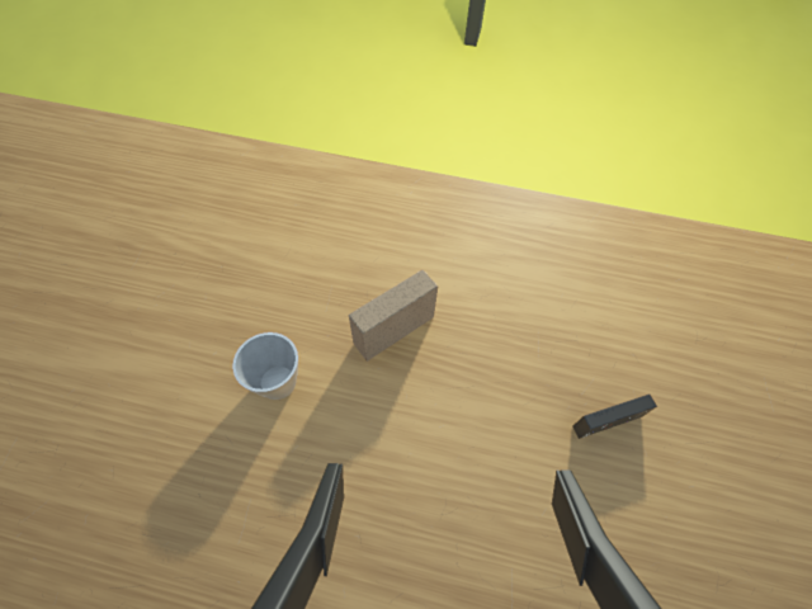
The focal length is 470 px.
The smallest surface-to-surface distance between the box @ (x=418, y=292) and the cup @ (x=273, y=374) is 4.9 cm.
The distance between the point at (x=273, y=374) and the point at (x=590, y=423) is 26.8 cm.
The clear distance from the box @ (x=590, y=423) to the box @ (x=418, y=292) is 15.4 cm.
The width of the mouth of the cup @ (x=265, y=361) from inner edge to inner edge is 4.7 cm.
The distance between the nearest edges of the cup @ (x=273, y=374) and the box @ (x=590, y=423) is 23.1 cm.
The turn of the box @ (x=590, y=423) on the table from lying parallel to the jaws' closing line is 20°.
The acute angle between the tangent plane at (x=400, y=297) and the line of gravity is 90°.
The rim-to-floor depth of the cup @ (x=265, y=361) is 4.4 cm.
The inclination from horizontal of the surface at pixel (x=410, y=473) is 0°.
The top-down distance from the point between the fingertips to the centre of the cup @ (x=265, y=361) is 17.5 cm.
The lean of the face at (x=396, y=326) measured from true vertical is 0°.
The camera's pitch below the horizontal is 59°.
